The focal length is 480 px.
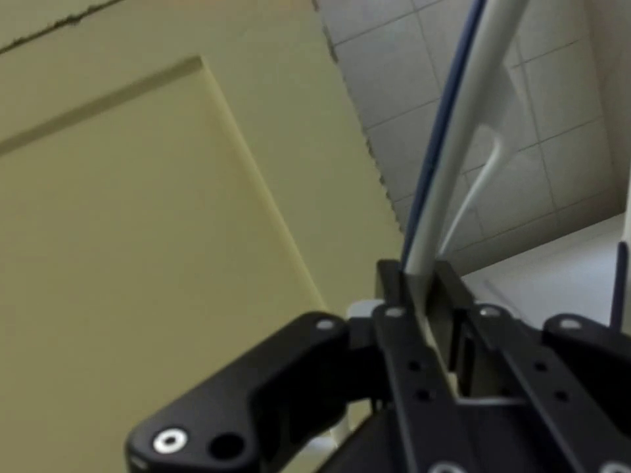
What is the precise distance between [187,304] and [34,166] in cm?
12.6

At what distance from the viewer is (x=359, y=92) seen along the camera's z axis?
23.47 inches

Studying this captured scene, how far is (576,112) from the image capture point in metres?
0.641

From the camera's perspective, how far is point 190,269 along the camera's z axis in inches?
12.74

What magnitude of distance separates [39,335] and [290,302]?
0.561ft

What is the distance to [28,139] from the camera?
28.0cm

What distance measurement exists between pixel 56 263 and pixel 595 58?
653 millimetres

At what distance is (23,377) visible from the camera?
13.49 inches

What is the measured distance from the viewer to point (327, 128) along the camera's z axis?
0.971 ft

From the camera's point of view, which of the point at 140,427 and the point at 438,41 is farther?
the point at 438,41

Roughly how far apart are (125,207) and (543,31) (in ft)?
1.801

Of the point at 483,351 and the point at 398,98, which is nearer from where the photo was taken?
the point at 483,351

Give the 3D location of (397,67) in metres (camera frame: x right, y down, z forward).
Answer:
(0.101, -0.207, 0.588)

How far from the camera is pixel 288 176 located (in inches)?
12.00

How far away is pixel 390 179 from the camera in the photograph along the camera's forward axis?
0.644 meters

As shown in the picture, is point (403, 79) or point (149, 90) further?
point (403, 79)

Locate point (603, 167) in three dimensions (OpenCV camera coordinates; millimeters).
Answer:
(406, -97, 674)
